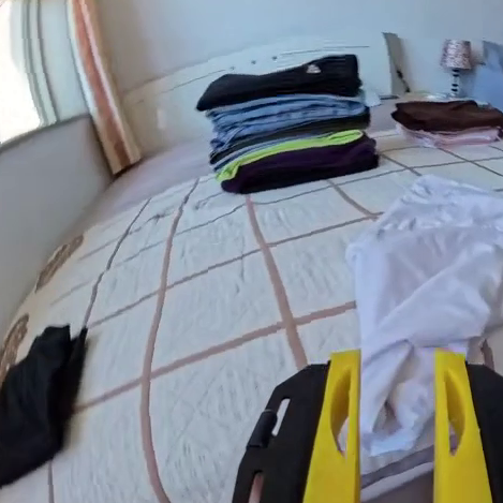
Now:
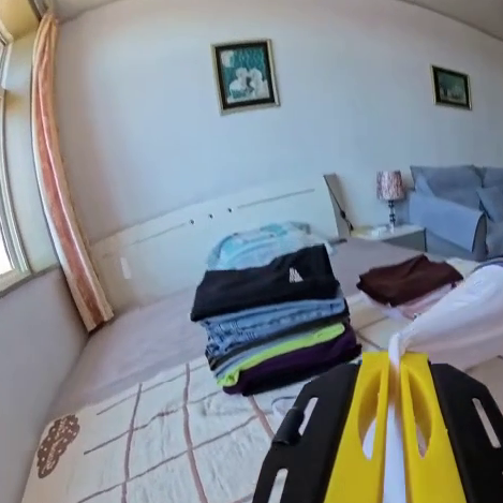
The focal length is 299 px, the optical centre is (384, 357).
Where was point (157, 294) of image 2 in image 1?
[188, 136]
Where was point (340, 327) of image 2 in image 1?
[357, 133]
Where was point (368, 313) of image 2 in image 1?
[397, 142]
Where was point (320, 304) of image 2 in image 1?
[337, 100]
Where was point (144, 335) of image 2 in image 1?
[167, 167]
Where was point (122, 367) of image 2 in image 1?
[138, 192]
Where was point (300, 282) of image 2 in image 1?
[318, 74]
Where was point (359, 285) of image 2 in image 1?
[394, 114]
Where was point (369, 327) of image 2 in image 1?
[395, 151]
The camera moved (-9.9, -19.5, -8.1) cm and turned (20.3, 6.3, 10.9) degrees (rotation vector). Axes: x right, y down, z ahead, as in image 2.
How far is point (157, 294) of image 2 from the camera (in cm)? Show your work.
Same point in image 1: (188, 136)
Lens distortion: too large to triangulate
Depth ≈ 182.2 cm
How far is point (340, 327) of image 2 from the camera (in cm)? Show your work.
Same point in image 1: (357, 133)
Lens distortion: too large to triangulate
Depth ≈ 83.6 cm
